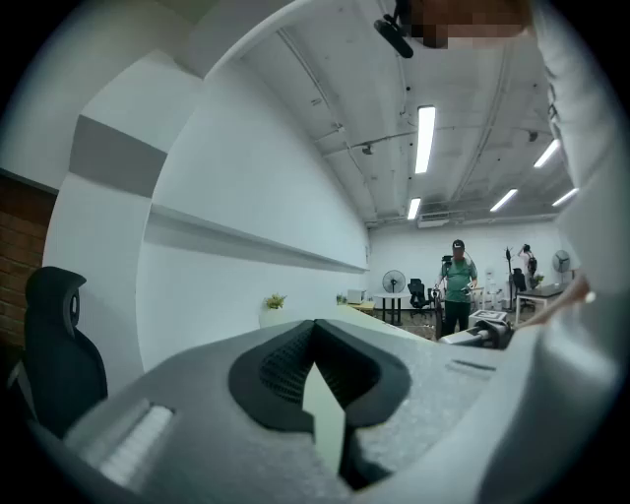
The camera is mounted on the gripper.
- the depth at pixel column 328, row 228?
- 2.06 m
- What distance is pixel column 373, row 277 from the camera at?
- 5.14 m
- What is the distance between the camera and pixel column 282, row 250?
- 1.42 m
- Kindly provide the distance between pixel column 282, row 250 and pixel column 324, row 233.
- 0.71 m
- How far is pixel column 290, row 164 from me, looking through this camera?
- 1.37 m
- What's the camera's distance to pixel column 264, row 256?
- 1.21 m
